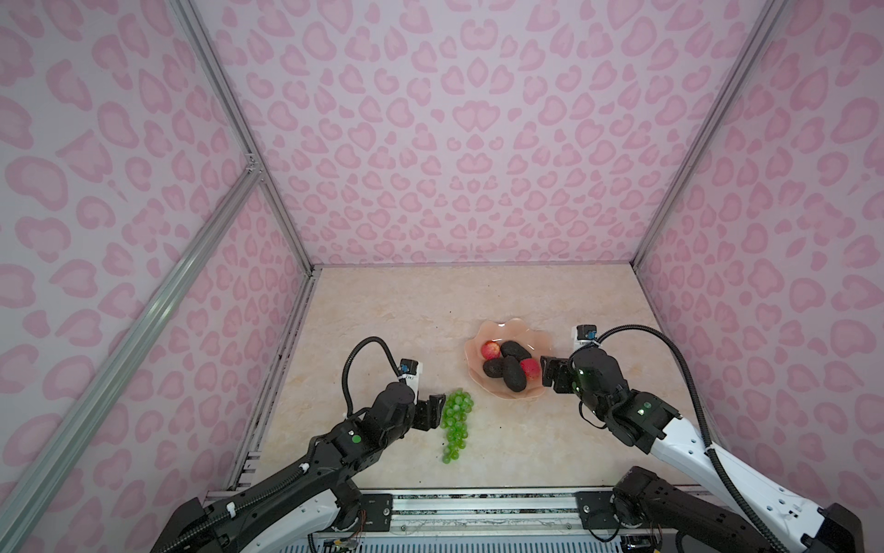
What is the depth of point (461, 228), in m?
1.16
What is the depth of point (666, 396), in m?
0.92
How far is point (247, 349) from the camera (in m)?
0.94
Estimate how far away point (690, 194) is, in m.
1.00
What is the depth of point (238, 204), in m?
0.84
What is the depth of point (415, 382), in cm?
73.3
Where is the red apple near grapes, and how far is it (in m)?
(490, 349), 0.946 m
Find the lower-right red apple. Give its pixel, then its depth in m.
(532, 369), 0.900 m
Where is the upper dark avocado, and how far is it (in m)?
(493, 367), 0.916 m
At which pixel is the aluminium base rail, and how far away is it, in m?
(560, 512), 0.758 m
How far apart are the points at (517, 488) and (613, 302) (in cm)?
66.0
